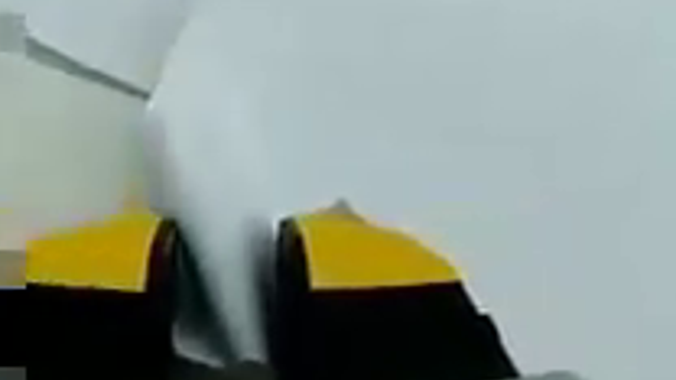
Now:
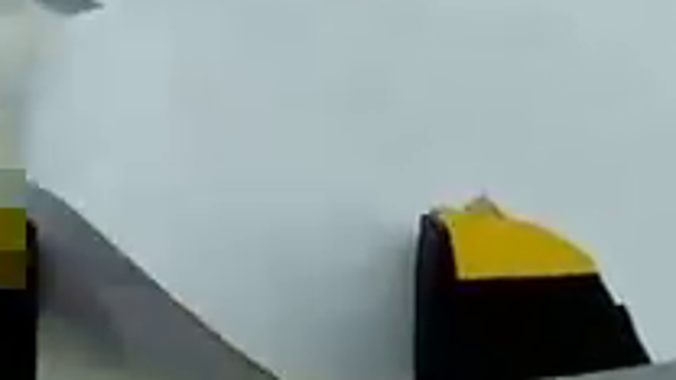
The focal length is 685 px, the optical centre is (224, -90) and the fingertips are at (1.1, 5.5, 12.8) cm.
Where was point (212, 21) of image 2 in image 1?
[100, 23]
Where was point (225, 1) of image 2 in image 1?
[114, 1]
